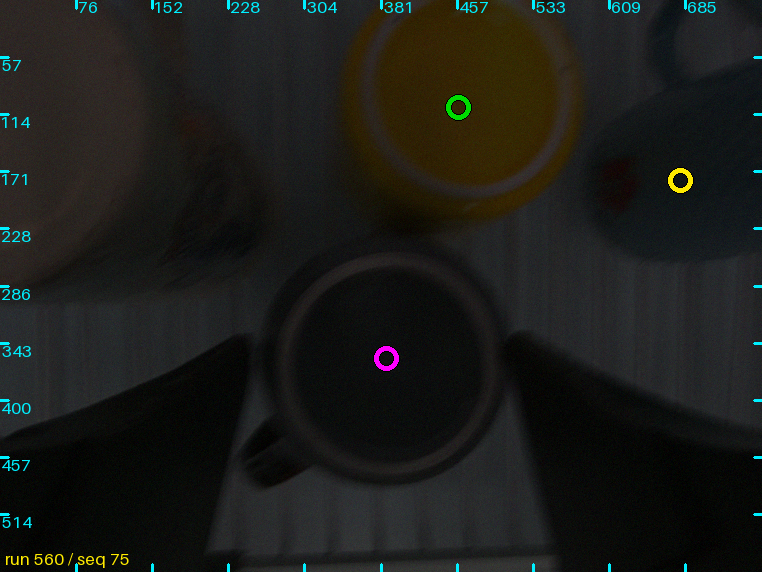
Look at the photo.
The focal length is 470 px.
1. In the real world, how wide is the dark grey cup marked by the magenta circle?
80 mm.
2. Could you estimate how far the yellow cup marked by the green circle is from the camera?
149 mm.
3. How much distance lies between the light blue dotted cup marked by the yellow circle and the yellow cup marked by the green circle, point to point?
94 mm.
